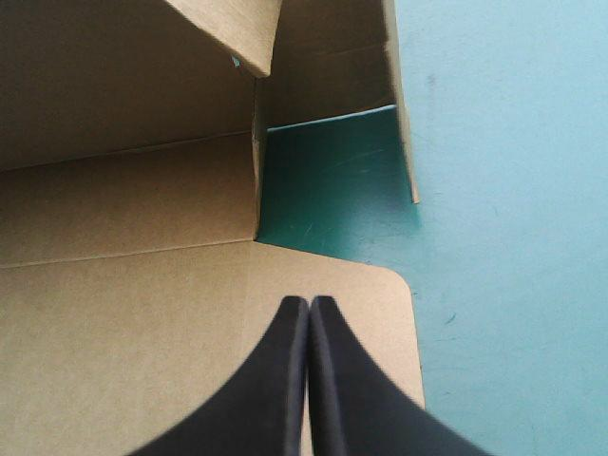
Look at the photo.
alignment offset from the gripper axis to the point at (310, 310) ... 0 mm to the right / 12 mm up
